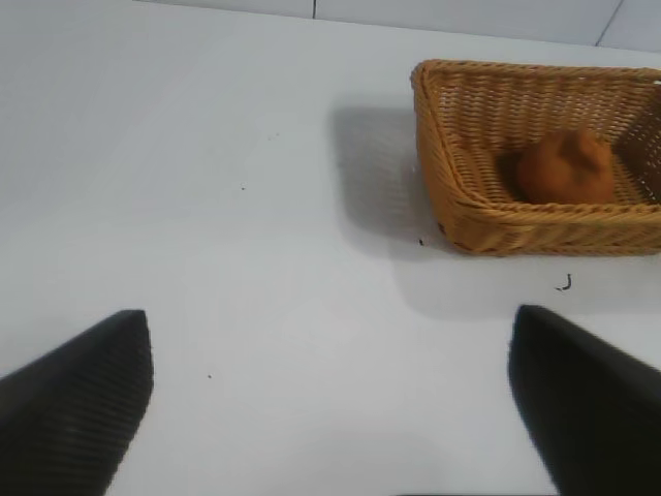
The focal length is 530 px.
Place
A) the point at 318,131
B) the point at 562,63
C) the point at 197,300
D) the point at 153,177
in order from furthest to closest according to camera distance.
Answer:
the point at 562,63 → the point at 318,131 → the point at 153,177 → the point at 197,300

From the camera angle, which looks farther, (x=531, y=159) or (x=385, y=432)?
(x=531, y=159)

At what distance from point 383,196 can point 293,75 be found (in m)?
0.20

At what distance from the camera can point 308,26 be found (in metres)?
0.67

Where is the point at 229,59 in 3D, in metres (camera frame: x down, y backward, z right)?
(-0.197, -0.604, -0.121)

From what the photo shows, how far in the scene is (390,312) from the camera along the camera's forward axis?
42.1 centimetres

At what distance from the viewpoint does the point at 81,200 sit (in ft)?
1.48

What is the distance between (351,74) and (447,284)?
0.29 m

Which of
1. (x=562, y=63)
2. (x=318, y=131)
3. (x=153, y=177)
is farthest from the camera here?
(x=562, y=63)

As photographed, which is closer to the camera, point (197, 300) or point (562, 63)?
point (197, 300)

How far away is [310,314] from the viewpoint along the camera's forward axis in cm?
41.0

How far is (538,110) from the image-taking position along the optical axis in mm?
535

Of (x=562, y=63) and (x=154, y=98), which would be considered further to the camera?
(x=562, y=63)

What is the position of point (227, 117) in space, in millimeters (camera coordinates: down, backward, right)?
(-118, -542, -111)

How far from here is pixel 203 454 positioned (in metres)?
0.34

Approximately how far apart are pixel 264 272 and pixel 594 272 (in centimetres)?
28.8

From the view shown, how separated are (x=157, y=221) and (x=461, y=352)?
26.8 cm

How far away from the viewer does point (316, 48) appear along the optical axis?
63.8 cm

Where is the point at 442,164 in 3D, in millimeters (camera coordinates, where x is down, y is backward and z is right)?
(-53, -408, 81)

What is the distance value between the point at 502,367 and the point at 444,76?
0.859ft

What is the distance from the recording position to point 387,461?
1.145ft

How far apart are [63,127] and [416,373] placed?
15.36 inches

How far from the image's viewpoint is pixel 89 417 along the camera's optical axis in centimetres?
9.6
